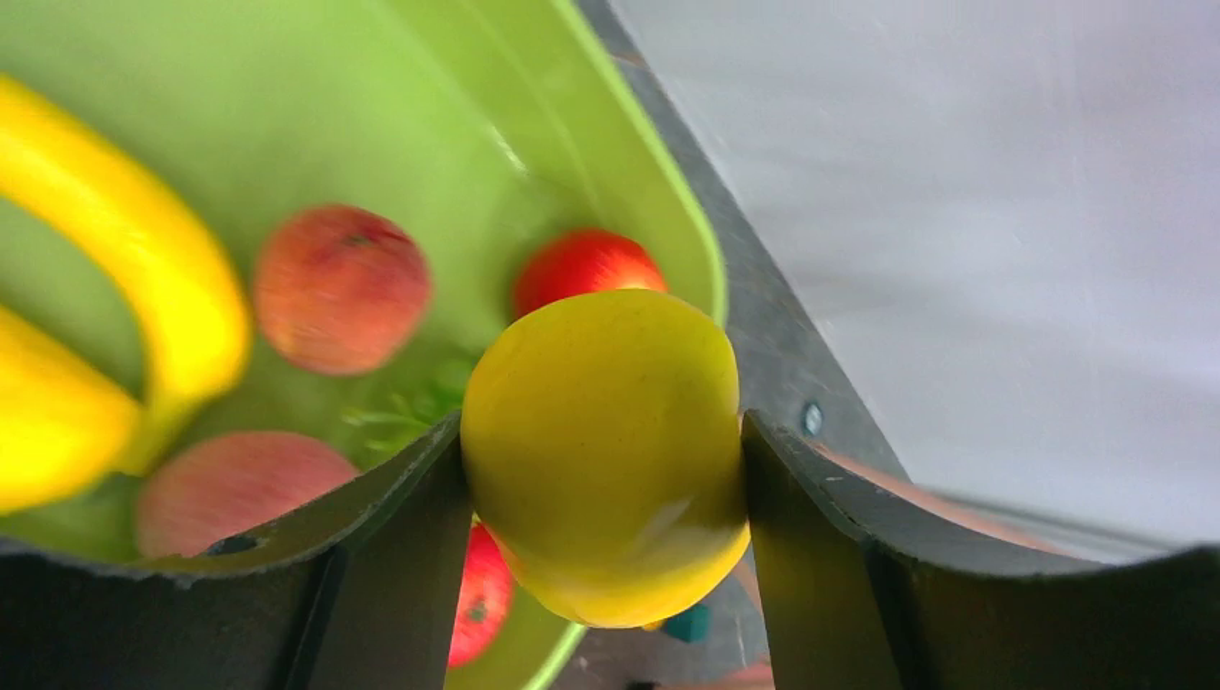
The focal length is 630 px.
toward the yellow mango, the camera-relative depth direction for the green basin seen at (433, 86): closer
the yellow mango is the destination; in depth from the camera, the darker peach goes closer
The yellow mango, when compared with the darker peach in the photo, sits on the right.
The vertical direction in the picture that takes the green basin seen at (433, 86) to the yellow mango is down.
Along the image's vertical axis, the darker peach is displaced from the yellow mango in this direction: up.
